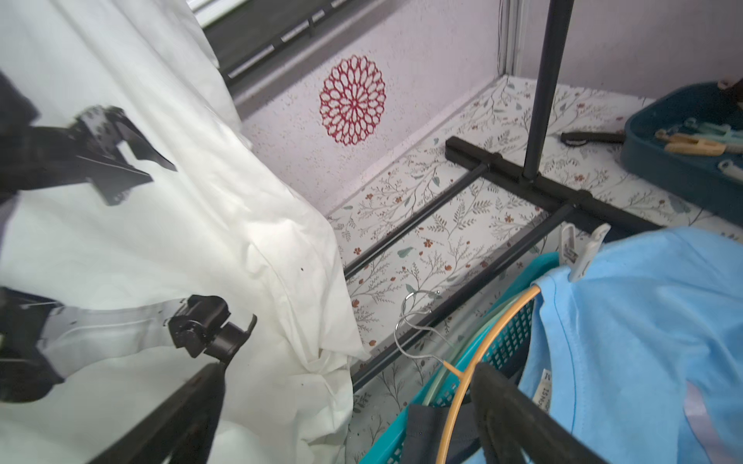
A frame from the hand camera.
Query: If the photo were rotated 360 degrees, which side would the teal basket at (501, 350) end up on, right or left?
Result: right
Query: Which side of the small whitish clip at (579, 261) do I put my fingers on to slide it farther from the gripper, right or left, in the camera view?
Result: left
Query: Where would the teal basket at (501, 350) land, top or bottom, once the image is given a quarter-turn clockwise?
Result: bottom
